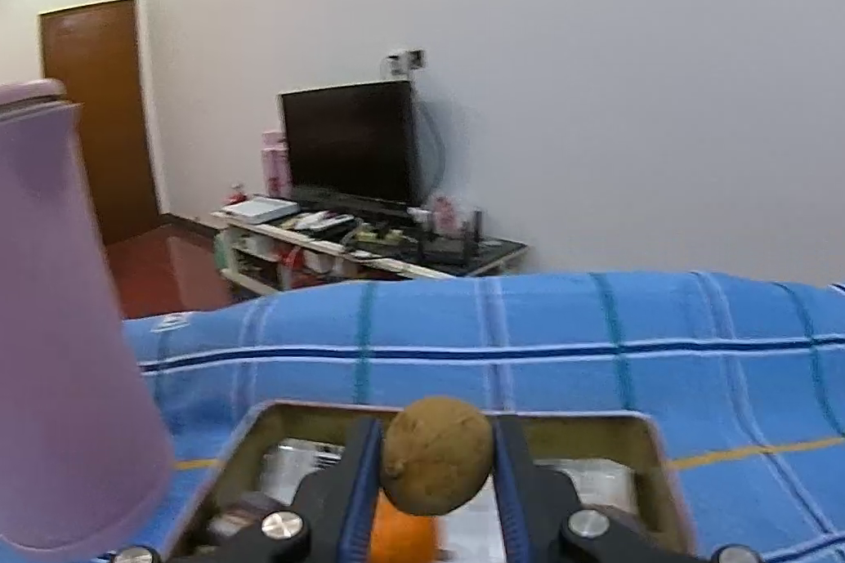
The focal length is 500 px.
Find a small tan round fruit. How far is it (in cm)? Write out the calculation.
Location: (438, 454)
Edges: (437, 396), (437, 515)
Apparent span = 515 - 396 = 119 px
Actual span ~ 2.8 cm
Distance from the camera = focal length * actual span / apparent span = 500 * 2.8 / 119 = 11.8 cm
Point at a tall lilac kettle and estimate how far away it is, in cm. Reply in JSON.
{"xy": [47, 296], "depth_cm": 17.4}
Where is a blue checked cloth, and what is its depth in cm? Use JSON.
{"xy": [760, 385], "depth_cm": 28.0}
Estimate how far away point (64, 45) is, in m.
2.784
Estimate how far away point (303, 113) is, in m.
1.940
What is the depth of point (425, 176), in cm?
181.8
